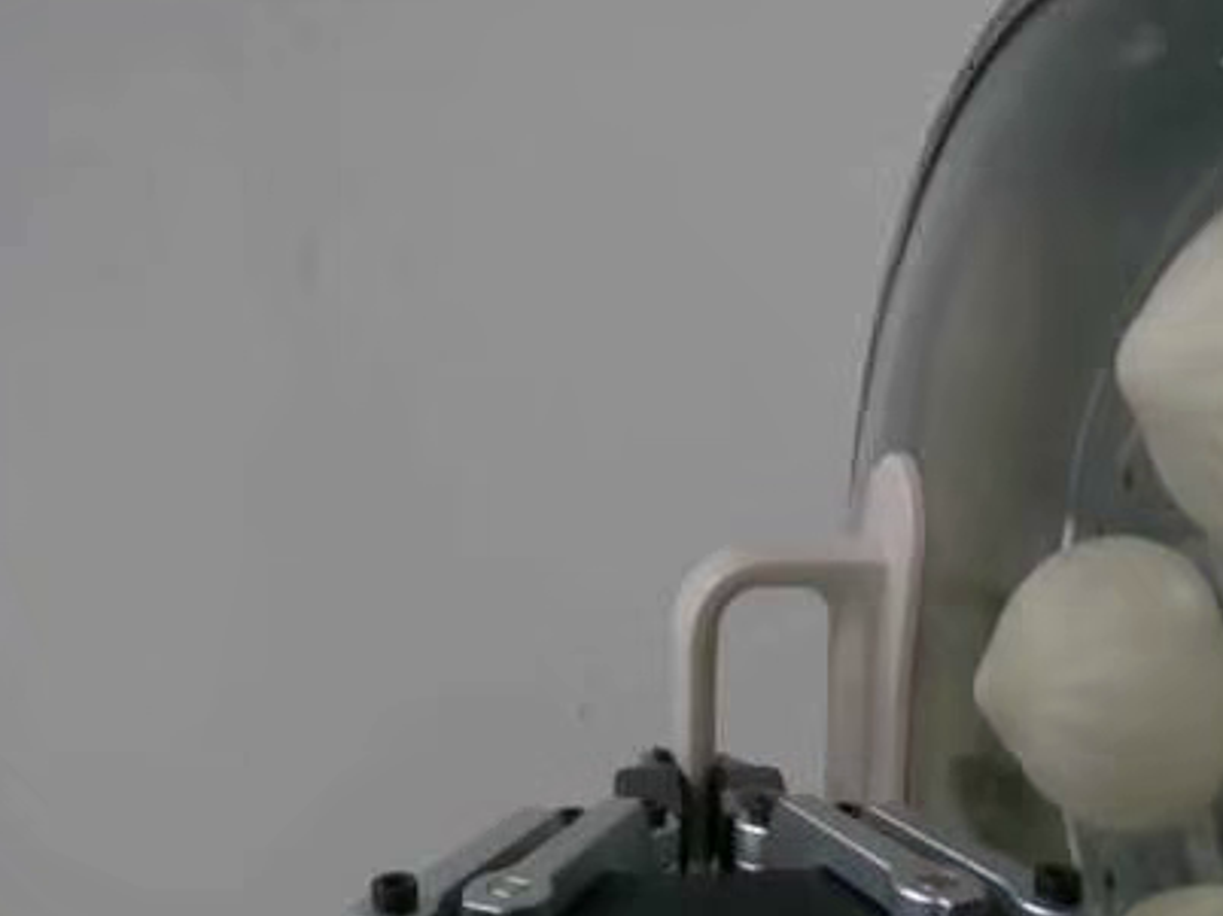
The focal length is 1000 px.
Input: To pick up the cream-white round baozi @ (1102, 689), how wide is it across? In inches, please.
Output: 2.4 inches
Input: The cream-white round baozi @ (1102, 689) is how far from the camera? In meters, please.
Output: 0.246 meters
